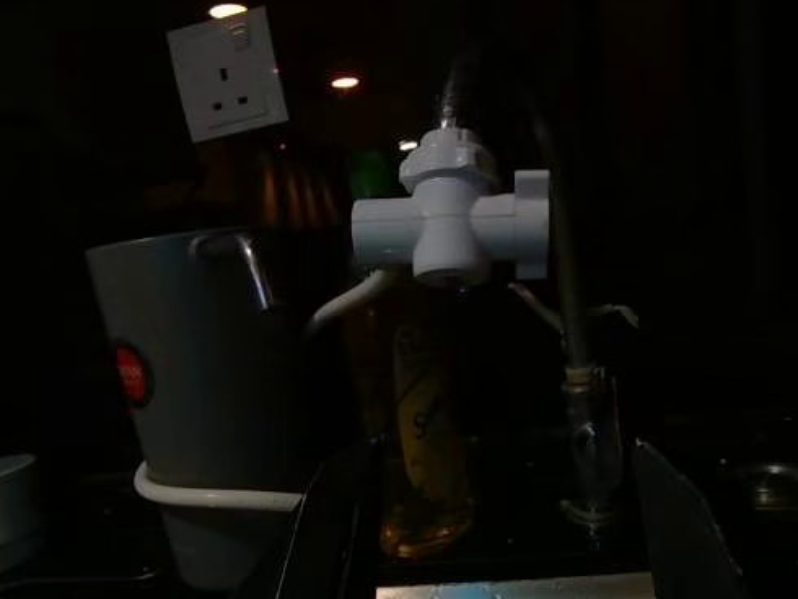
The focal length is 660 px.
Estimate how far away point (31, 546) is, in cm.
55.5
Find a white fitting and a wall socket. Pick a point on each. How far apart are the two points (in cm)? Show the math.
White fitting: pixel (451, 231), depth ≈ 26.5 cm
Wall socket: pixel (230, 70), depth ≈ 50.0 cm
Difference across the image ≈ 23.7 cm
Depth difference = 50.0 − 26.5 = 23.5 cm
Distance = √(difference across the image² + depth difference²) = √(23.7² + 23.5²) = 33.4 cm
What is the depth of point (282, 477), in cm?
44.5
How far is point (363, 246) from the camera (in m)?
0.27
